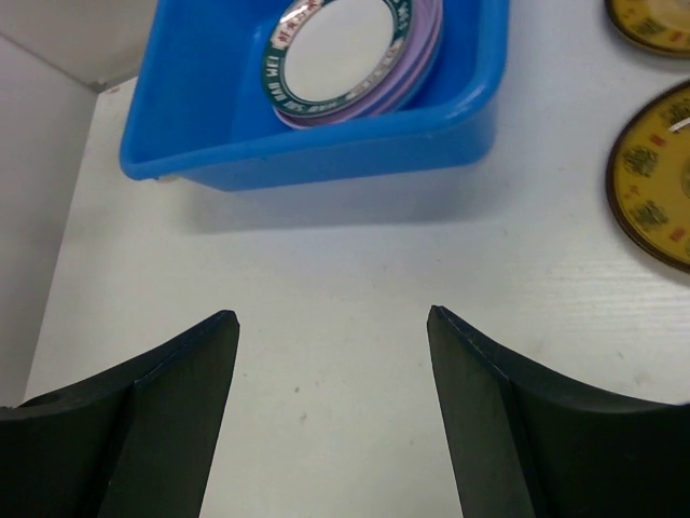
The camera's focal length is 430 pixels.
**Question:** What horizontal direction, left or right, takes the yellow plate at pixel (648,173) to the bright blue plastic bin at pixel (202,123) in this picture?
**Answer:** left

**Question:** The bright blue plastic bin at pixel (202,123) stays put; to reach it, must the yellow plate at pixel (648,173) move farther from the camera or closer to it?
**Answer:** farther

